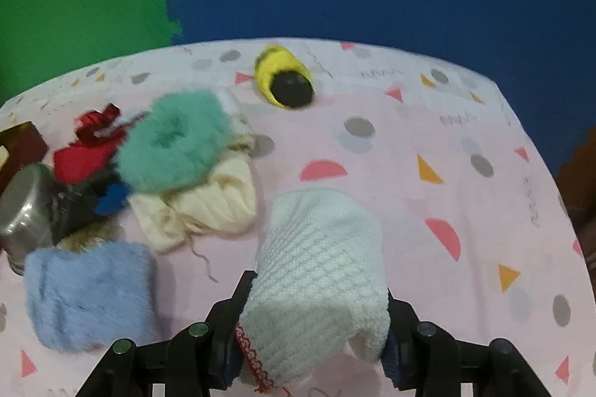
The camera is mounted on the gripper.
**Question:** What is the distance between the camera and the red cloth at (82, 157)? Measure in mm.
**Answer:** Approximately 170mm.

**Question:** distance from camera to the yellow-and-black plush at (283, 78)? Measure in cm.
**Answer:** Approximately 25.7cm.

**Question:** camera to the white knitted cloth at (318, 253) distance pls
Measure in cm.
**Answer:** Approximately 9.6cm.

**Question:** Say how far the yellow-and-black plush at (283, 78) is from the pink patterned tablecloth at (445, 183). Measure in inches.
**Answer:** Approximately 7.5in.

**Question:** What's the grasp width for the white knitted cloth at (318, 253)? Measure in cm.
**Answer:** Approximately 4.9cm.

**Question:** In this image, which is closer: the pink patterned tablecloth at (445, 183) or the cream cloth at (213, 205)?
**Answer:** The cream cloth.

